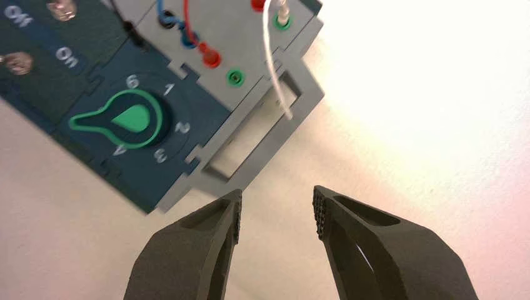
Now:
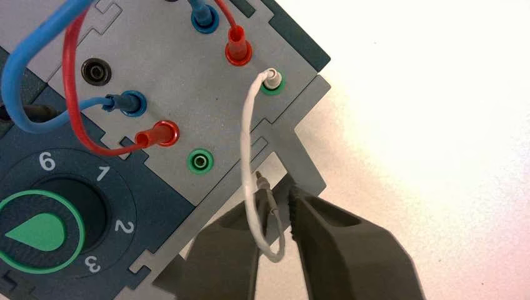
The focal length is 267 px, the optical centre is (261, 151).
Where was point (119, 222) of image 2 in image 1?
[179, 124]
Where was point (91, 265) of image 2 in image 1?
[159, 156]
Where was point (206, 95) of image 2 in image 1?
[238, 33]
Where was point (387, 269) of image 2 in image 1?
on the gripper
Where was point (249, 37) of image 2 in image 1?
out of view
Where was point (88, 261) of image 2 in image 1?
[157, 153]
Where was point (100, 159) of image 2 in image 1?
[167, 80]
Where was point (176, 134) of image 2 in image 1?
[218, 59]
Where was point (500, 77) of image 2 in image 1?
[467, 34]
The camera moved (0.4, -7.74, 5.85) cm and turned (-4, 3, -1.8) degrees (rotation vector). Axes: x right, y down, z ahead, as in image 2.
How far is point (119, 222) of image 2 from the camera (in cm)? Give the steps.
In image 1: (179, 124)
Lens distortion: small
Corrected for the turn = (179, 124) rotated by (4, -3, 1.8) degrees = (164, 101)
Disparity in y = 101 - 222 = -121 px
Pixels from centre = 101 - 151 = -50 px
Depth = (focal length × move down - pixels from centre × move ahead) / disparity = (267 × (-7.74) - (-50) × 5.85) / (-121) = (-2066.58 - (-292.5)) / (-121) = -1774.08 / (-121) = 14.7 cm
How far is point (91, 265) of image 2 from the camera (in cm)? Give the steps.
In image 1: (159, 156)
Lens distortion: small
Corrected for the turn = (159, 156) rotated by (4, -3, 1.8) degrees = (143, 134)
Disparity in y = 134 - 265 = -131 px
Pixels from centre = 134 - 151 = -17 px
Depth = (focal length × move down - pixels from centre × move ahead) / disparity = (267 × (-7.74) - (-17) × 5.85) / (-131) = (-2066.58 - (-99.45)) / (-131) = -1967.13 / (-131) = 15.0 cm
